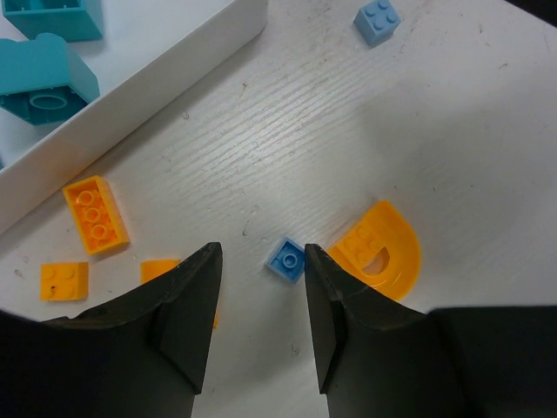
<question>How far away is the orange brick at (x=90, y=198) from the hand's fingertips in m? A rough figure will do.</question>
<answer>roughly 0.08 m</answer>
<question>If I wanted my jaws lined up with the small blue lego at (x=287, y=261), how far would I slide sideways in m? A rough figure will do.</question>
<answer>0.01 m right</answer>
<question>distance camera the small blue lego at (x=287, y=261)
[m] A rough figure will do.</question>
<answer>roughly 0.16 m</answer>
